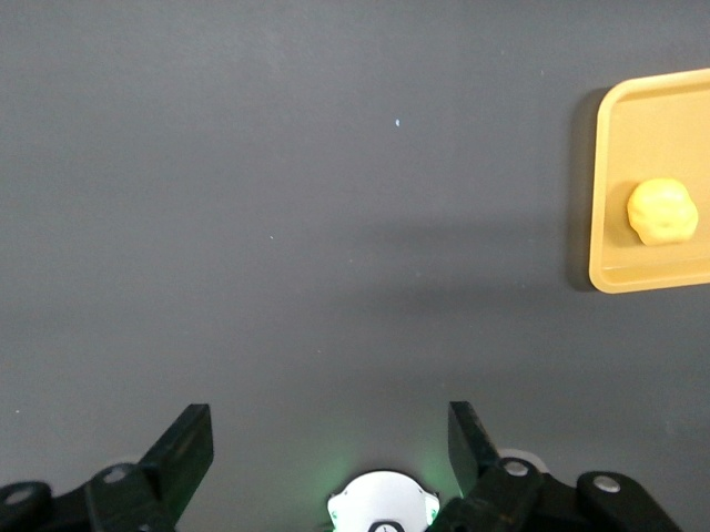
> What's the range from the camera to the potato near (x=662, y=212)? Use centimetres.
~51.9 centimetres
> I'm wondering how far the spot at (x=367, y=180) is from the potato near (x=662, y=212). Use centimetres.
~36.3 centimetres
> For this image, determine the depth of the spot at (x=367, y=180). Use centimetres.
~55.3 centimetres
> The spot at (x=230, y=515) or the spot at (x=89, y=513): which one is farther away from the camera?
the spot at (x=230, y=515)
> What's the distance to the spot at (x=398, y=164) from the camera position? Use centimetres.
~54.6 centimetres
> How far does the camera sit from the spot at (x=277, y=428)? Use centimetres.
~69.0 centimetres
